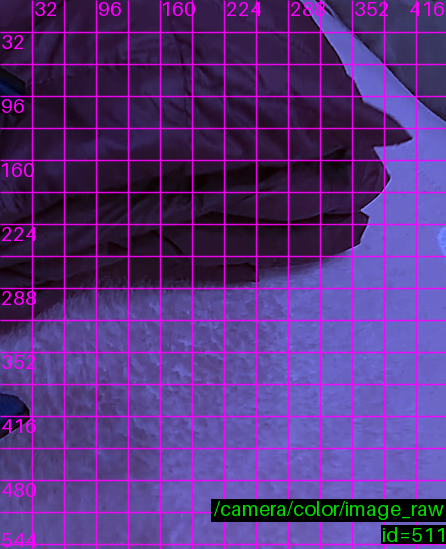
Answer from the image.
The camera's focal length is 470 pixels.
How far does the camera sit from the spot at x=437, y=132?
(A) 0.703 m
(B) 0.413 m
B
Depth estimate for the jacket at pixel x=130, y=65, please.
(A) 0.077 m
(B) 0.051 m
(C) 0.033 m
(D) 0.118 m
D
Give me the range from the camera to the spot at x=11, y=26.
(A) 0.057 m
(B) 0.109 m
B
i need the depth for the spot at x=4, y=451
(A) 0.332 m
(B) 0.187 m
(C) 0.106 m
C
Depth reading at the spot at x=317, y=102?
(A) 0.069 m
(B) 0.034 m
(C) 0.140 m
C
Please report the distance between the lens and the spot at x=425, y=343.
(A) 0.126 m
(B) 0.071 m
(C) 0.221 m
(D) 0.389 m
C
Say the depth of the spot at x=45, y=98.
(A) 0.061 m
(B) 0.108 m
B
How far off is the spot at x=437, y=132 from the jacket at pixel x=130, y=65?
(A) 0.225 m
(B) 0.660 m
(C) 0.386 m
C
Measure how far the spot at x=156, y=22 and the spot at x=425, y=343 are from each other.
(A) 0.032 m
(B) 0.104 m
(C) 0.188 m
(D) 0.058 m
C
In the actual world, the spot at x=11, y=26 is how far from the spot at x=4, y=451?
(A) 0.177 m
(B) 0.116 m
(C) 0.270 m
B
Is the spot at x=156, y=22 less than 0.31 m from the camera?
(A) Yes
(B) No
A
